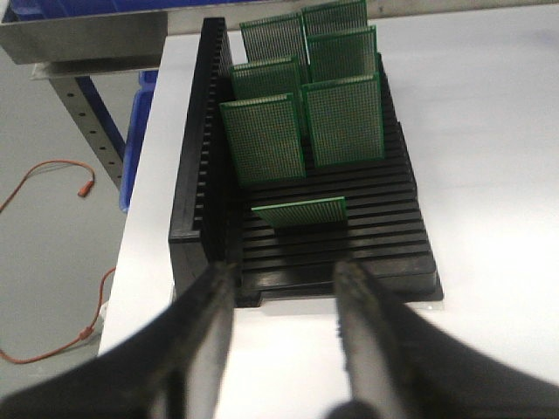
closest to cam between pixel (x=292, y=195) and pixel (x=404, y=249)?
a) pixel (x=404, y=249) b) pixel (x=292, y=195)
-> a
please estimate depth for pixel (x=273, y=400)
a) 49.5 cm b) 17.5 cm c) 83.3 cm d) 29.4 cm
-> d
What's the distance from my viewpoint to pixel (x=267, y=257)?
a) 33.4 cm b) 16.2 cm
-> a
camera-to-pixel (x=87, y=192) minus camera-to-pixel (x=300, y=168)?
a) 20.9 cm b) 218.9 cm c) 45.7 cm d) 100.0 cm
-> d
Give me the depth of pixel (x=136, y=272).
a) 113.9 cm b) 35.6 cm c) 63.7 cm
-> b
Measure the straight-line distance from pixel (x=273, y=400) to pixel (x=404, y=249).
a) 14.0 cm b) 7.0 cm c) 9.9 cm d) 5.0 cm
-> a
